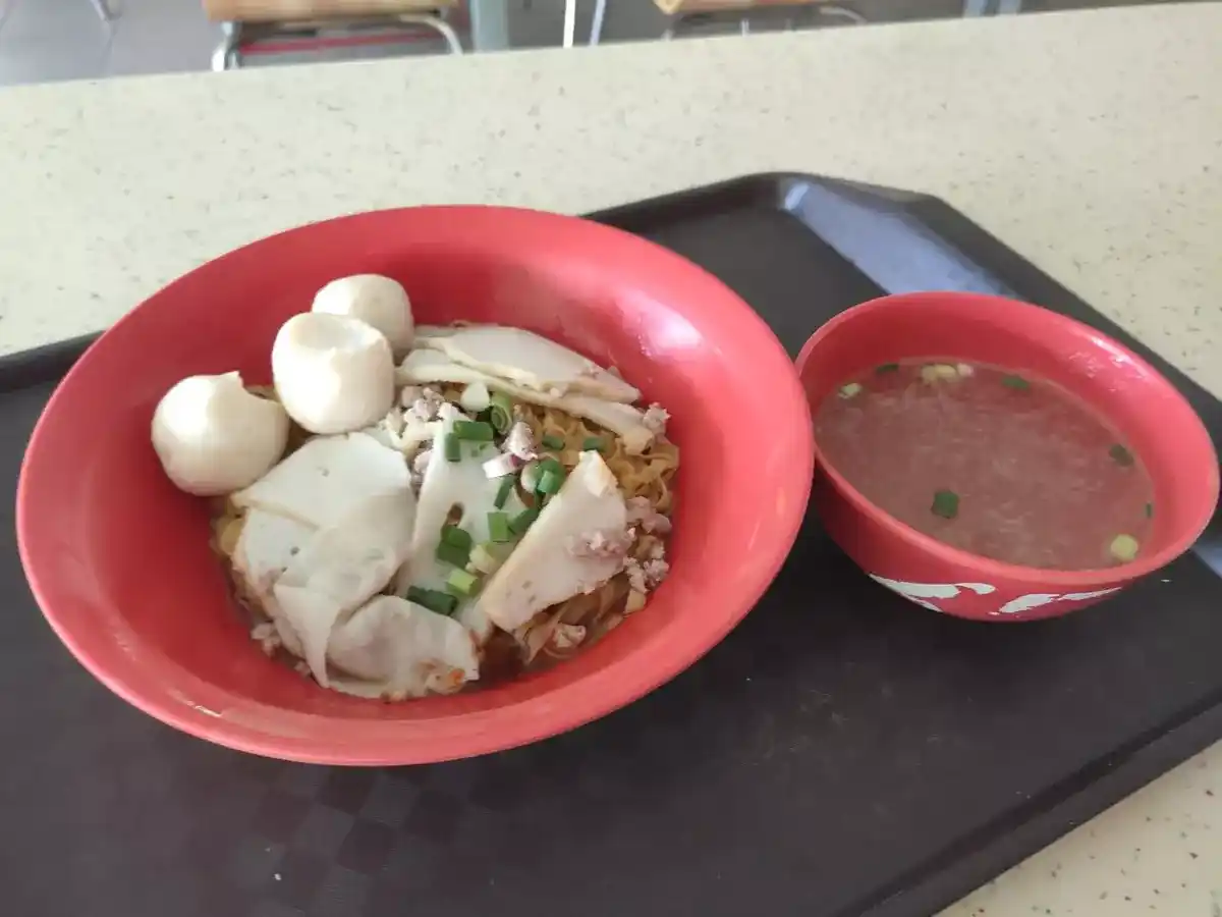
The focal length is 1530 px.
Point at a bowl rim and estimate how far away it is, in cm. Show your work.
Pixel: (456, 725)
Edge pixels: (77, 658), (804, 401)
Span in the image = sqrt((804 - 77)^2 + (658 - 401)^2) = 771 px
Physical span ≈ 19.5 cm
Depth = focal length * physical span / span in the image = 1530 * 19.5 / 771 = 38.7 cm
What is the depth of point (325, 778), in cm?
40.8
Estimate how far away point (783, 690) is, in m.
0.432
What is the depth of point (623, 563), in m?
0.447
